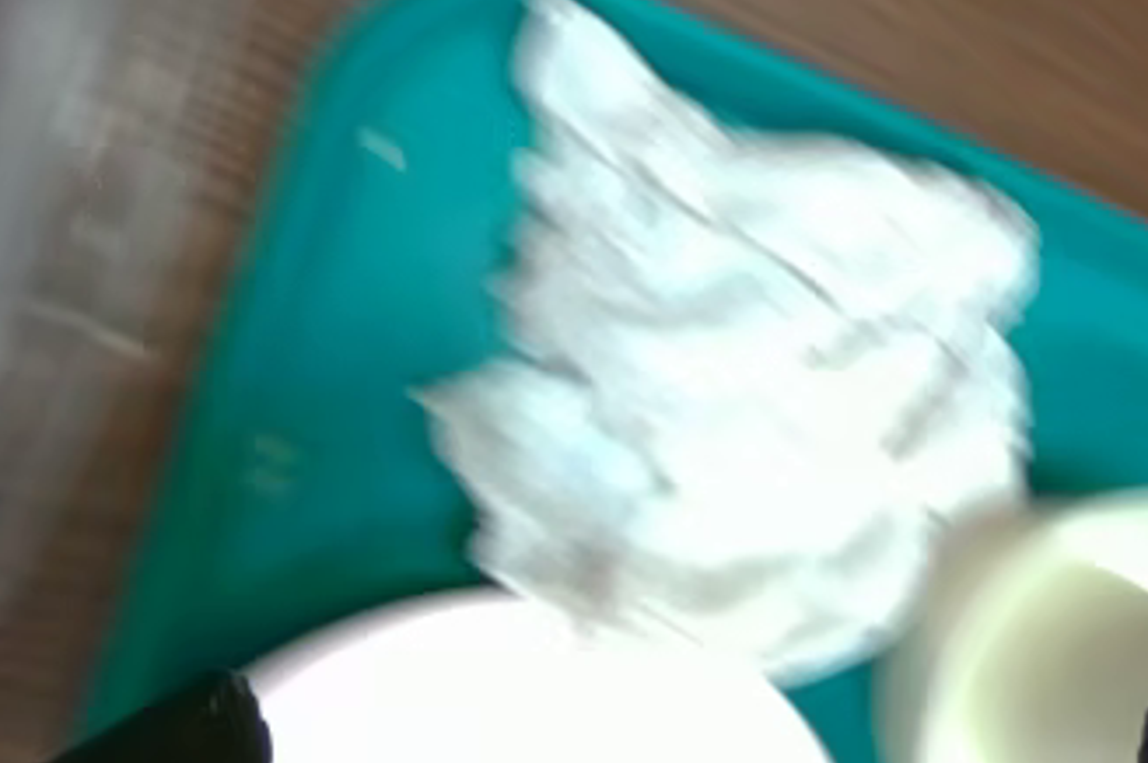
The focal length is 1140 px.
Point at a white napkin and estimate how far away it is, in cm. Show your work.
Pixel: (729, 435)
Opposite edges: (504, 285), (1023, 443)
Apparent size = √((1023 - 504)² + (443 - 285)²) = 543 px
Actual size ≈ 13.5 cm
Depth = focal length · actual size / apparent size = 1140 · 13.5 / 543 = 28.3 cm
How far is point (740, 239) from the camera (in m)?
0.258
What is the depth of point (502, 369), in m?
0.265
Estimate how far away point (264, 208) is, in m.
0.246
